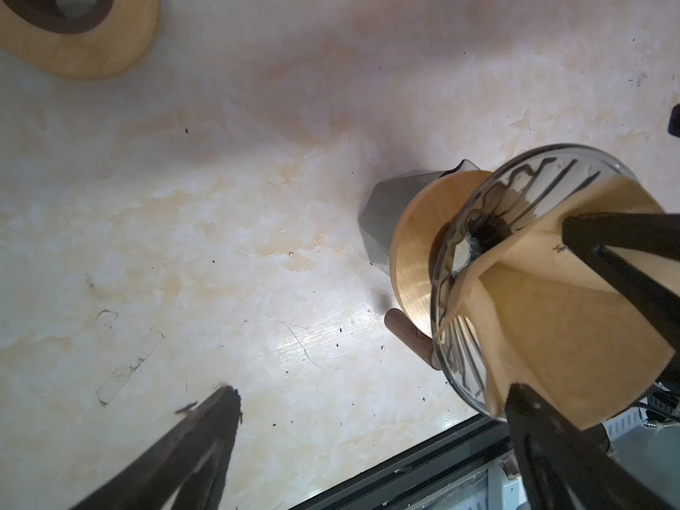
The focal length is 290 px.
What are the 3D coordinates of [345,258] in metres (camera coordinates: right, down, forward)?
(0.006, 0.002, 0.261)

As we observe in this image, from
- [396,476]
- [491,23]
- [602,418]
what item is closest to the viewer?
[602,418]

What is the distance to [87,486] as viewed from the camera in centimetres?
26.4

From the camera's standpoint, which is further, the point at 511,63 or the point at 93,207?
the point at 511,63

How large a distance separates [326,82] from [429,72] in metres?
0.094

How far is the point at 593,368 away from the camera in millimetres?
112

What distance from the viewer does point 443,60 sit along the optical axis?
241 mm

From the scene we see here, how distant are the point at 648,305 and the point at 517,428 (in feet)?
0.223

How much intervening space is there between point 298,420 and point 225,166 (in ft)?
0.735

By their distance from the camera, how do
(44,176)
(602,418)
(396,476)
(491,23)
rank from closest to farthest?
1. (602,418)
2. (44,176)
3. (491,23)
4. (396,476)

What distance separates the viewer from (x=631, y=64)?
27.0 centimetres

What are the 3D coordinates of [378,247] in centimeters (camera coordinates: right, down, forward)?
(3.7, -0.8, 26.4)

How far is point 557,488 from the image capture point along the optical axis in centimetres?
7.4

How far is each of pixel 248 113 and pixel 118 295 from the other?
165 mm

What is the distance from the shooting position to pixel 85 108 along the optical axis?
0.214 m

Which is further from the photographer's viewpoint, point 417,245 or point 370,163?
point 370,163

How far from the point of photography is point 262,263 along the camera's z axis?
0.824 ft

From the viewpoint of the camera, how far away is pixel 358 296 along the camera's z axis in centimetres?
27.0

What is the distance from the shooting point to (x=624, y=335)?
0.112 m

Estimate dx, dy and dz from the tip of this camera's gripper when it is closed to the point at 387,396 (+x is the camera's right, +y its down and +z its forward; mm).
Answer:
(40, 89, 199)

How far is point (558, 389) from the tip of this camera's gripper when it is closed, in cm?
8.5

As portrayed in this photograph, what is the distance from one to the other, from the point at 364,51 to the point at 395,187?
10.8 cm

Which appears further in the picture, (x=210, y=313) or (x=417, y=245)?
(x=210, y=313)

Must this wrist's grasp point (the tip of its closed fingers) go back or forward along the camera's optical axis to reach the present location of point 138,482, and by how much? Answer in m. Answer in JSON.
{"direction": "back", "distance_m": 0.030}

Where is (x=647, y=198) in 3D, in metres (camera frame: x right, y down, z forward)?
(0.124, -0.021, 0.100)

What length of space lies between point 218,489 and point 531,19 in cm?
38.5

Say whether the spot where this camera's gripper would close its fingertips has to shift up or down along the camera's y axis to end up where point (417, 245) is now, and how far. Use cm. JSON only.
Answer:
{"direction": "up", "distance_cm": 5.2}
